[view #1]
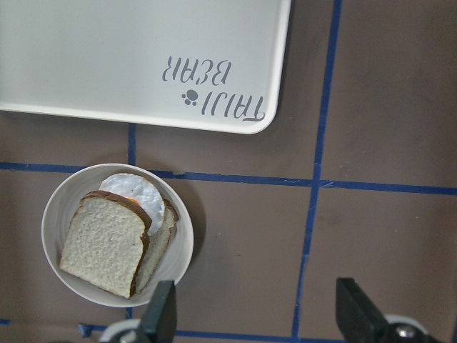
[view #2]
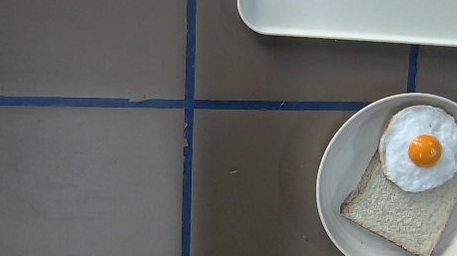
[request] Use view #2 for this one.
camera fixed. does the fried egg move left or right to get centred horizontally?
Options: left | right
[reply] left
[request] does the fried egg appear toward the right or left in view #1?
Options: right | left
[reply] left
